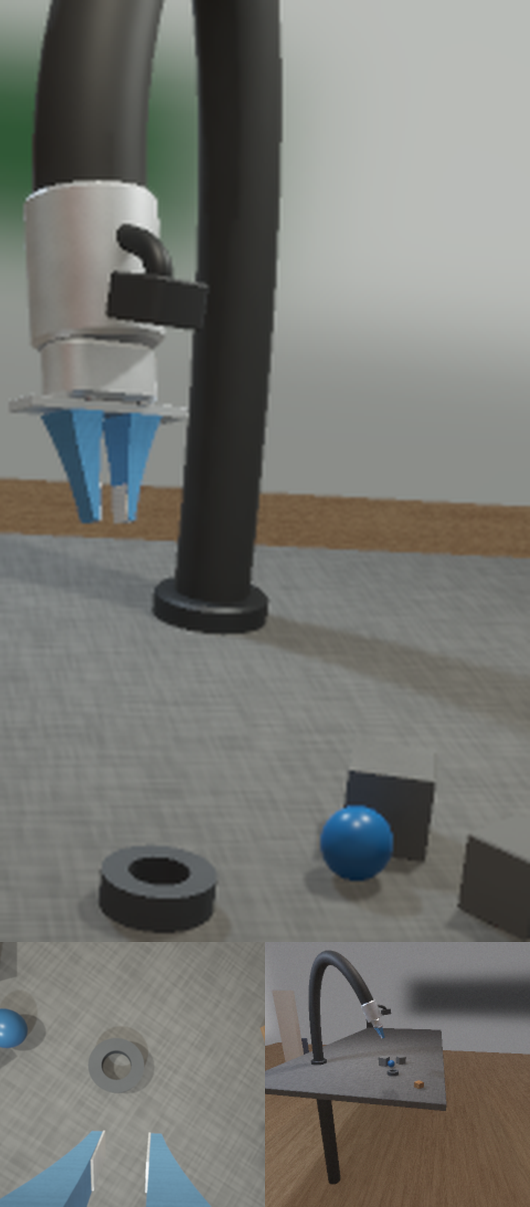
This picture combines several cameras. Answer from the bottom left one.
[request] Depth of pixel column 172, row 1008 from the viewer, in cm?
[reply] 30.4 centimeters
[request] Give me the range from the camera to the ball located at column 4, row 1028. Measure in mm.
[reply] 257 millimeters
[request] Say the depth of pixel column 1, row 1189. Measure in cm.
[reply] 28.1 centimeters
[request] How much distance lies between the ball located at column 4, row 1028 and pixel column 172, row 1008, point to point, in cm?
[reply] 17.9 centimeters
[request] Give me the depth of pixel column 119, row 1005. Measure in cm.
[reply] 30.2 centimeters
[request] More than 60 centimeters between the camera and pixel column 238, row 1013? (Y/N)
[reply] N
